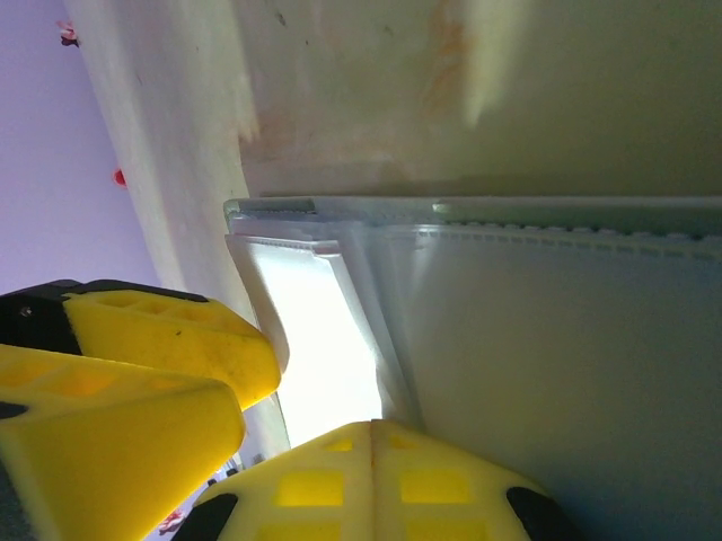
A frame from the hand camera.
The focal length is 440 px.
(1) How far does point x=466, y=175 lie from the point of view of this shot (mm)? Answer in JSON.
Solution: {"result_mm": 62}
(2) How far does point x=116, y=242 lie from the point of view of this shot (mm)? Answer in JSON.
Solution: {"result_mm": 579}
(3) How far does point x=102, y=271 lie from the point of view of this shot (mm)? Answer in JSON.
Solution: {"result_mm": 576}
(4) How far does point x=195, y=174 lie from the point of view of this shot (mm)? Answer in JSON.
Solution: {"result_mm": 199}
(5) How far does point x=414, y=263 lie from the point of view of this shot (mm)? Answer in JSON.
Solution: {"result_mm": 71}
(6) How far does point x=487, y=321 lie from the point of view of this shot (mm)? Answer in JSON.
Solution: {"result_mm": 63}
